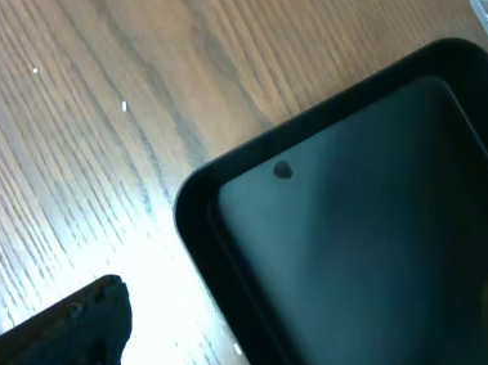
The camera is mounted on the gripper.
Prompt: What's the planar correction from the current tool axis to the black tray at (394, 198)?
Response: right by 55 millimetres, then down by 67 millimetres

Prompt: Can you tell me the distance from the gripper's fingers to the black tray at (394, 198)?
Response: 170 millimetres

